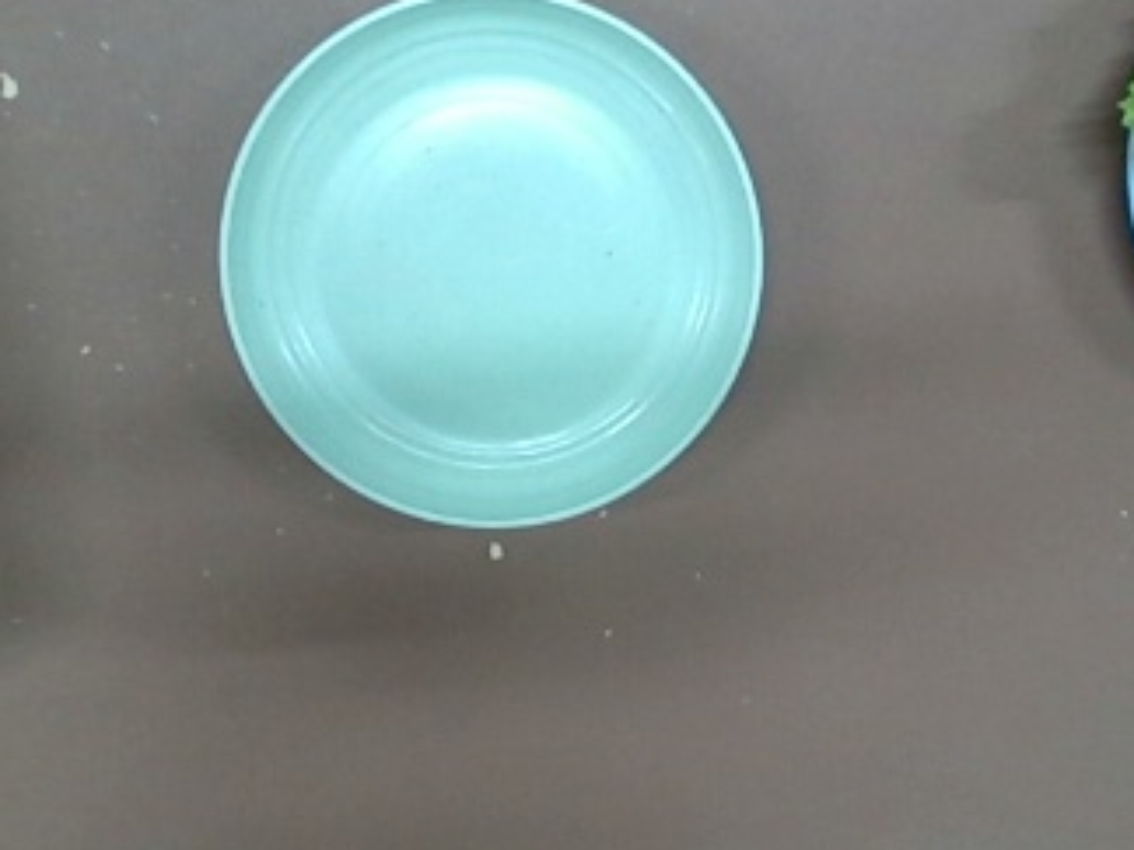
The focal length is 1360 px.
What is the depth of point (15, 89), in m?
0.500
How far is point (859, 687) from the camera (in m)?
0.574
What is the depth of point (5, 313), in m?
0.520
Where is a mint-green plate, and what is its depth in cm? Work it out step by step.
Location: (491, 215)
Endpoints: (222, 257), (761, 257)
Apparent size = 761 - 222 = 539 px
Actual size ≈ 20.0 cm
Depth = focal length · actual size / apparent size = 1360 · 20.0 / 539 = 50.5 cm
